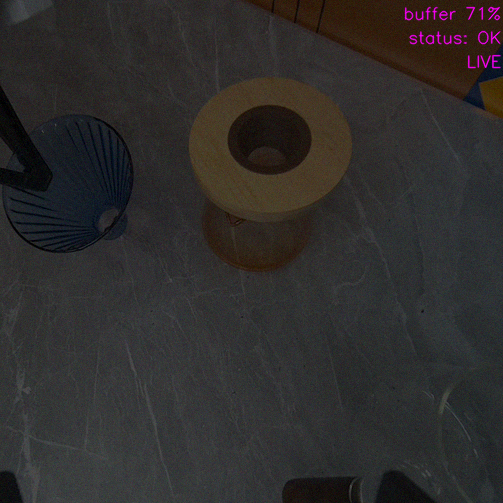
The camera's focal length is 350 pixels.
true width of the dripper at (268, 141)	0.110 metres.
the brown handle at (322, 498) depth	0.203 metres.
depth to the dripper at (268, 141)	0.279 metres.
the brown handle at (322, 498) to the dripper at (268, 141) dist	0.234 metres.
